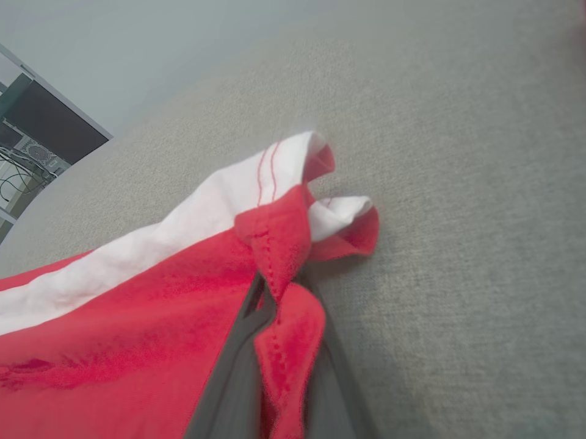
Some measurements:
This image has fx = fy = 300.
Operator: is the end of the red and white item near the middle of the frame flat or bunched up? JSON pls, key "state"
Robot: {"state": "bunched up"}
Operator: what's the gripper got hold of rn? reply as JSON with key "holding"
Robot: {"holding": "red and white cloth"}
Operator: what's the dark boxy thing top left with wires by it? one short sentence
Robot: It looks like a piece of electronic equipment, possibly a computer case.
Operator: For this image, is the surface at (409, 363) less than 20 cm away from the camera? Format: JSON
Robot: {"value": true}
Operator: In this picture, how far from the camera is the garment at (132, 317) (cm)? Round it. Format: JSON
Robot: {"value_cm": 13}
